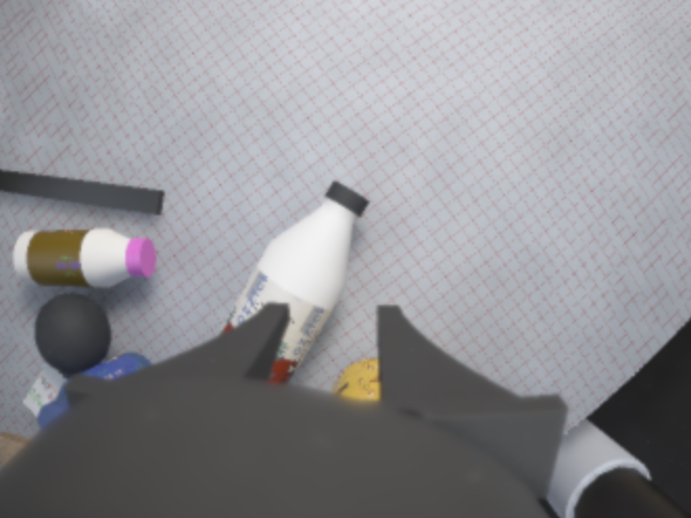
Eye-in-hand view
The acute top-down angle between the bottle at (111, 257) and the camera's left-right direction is 2 deg.
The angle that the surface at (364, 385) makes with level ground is 90 deg.
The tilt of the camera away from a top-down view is 3 deg.
